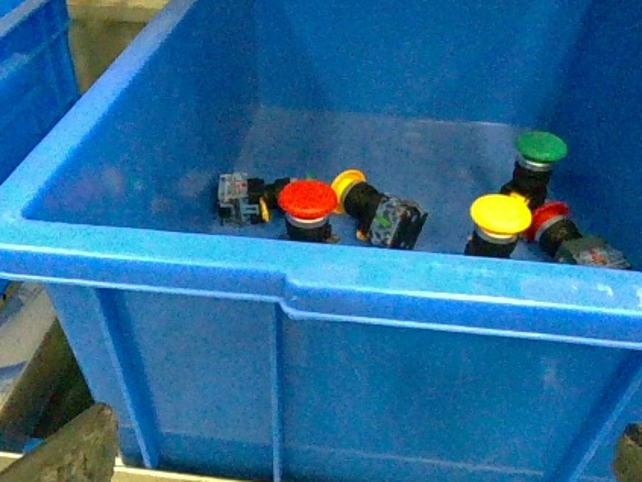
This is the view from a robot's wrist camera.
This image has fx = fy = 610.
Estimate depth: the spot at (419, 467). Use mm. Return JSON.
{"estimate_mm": 275}
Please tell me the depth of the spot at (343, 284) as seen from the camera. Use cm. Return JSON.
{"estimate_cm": 18.9}
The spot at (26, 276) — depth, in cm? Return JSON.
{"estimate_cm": 20.4}
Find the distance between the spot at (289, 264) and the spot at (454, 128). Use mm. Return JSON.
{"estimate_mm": 502}
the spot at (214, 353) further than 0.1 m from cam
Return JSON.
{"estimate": true}
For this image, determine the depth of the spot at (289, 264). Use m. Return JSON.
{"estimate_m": 0.194}
